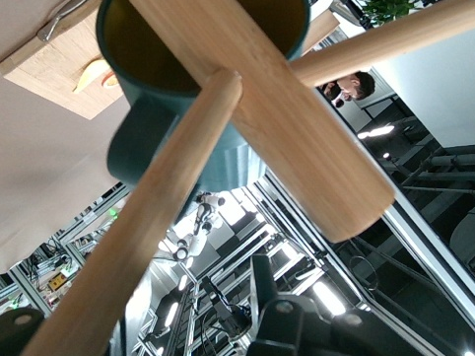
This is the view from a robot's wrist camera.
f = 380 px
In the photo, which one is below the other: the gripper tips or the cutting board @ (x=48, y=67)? The gripper tips appear below the cutting board @ (x=48, y=67) in the photo.
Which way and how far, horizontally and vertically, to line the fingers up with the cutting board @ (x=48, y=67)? Move the gripper 8.4 inches left and 5.2 inches up.
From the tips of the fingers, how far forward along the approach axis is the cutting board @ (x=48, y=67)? Roughly 13.1 inches ahead of the tips.
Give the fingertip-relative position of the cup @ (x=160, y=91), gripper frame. 0.4 inches left, 3.3 inches up and 1.4 inches back to get there.
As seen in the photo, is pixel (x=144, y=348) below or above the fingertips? Pixel (x=144, y=348) appears below the fingertips in the photo.
